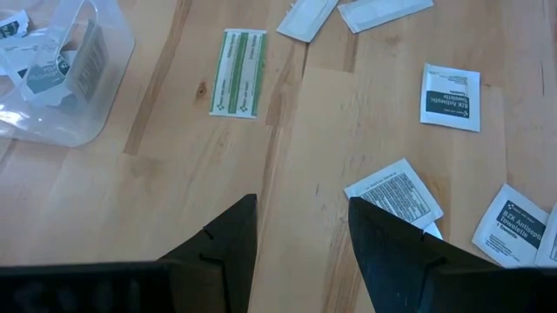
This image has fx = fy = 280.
Scanning the image from right to left, is the printed packet near (396, 193) passed before the green-striped strip?
=> yes
Which side of the green-striped strip is the midpoint between the green-striped strip and the printed packet near (396, 193), right or left?
=> right
If a printer prints this photo starting from its bottom edge, which of the green-striped strip or the printed packet near (396, 193) gets printed first?
=> the printed packet
If the image centre were the origin and the x-axis pointed right, would the square dark-patched packet near (452, 97)'s x value be positive or negative?
=> positive
